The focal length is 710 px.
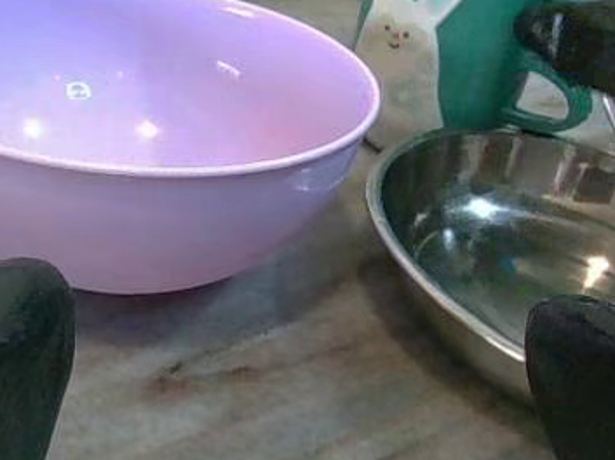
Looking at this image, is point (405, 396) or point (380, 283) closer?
point (405, 396)

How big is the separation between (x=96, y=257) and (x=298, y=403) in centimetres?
6.7

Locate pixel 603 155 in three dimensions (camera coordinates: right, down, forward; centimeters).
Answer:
(11.7, -2.9, 29.2)

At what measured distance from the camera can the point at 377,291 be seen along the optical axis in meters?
0.238

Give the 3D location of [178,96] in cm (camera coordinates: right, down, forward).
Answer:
(-4.8, -4.9, 26.1)

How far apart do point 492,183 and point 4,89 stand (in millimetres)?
181

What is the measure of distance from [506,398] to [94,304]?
0.123 m

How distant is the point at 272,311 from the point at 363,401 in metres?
0.042

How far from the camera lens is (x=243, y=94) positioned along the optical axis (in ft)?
0.838

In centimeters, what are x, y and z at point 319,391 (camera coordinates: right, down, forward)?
(0.3, 4.5, 19.5)

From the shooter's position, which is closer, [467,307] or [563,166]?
[467,307]

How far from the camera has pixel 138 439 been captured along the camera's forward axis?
0.169 meters

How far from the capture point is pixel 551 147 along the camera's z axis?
0.292 metres

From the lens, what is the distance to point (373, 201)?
9.04 inches

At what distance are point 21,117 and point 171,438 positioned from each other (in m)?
0.124

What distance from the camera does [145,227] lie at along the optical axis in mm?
162

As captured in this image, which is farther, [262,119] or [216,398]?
[262,119]

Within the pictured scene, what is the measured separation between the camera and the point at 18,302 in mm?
81

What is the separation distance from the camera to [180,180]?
151 mm

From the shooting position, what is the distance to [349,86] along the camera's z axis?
0.230 metres

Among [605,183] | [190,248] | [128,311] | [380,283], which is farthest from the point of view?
[605,183]

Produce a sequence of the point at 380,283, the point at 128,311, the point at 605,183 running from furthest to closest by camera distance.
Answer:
the point at 605,183 > the point at 380,283 > the point at 128,311

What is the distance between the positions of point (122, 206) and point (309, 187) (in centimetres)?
4.9
